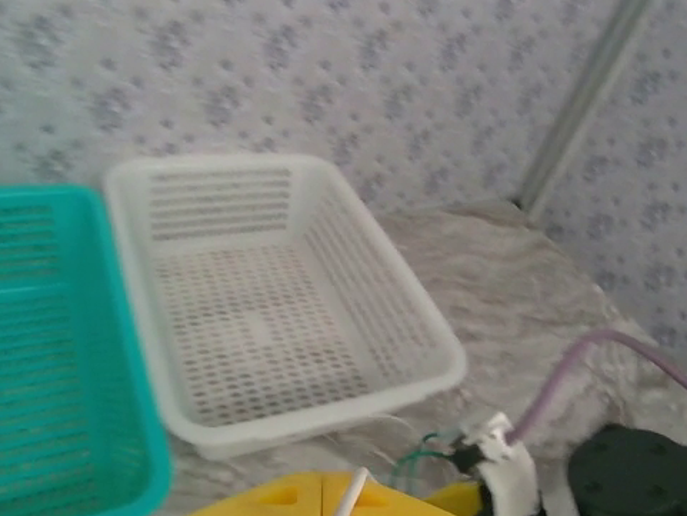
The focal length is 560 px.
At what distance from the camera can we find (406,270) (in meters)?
0.56

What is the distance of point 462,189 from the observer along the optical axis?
0.90 meters

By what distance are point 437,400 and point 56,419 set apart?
1.197 feet

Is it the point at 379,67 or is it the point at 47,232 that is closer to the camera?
the point at 47,232

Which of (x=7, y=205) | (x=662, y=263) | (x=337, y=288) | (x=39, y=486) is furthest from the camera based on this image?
(x=662, y=263)

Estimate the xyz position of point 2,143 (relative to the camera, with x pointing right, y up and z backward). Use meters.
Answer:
(-0.326, 0.109, -0.521)

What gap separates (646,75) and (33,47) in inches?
29.35

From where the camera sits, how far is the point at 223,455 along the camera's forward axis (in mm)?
455

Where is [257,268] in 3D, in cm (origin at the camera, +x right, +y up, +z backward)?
(-10.2, -1.2, -65.9)

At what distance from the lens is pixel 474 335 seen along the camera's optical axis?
2.197ft

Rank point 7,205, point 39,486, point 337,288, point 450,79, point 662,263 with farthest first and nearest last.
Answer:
point 662,263, point 450,79, point 337,288, point 7,205, point 39,486

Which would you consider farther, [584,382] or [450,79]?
[450,79]

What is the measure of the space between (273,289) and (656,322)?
1.831 ft

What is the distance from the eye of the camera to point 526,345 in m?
0.68

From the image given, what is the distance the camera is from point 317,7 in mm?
589

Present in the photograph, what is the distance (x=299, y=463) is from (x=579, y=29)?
2.211 feet

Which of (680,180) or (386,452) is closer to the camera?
(386,452)

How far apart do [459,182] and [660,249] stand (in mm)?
295

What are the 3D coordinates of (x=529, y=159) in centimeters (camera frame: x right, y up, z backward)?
(29.7, 15.7, -92.8)

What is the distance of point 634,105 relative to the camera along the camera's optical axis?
80.6 centimetres

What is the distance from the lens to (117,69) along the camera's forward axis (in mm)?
531

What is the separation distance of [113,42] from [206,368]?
0.32 metres

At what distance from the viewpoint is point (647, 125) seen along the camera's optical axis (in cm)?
79.4
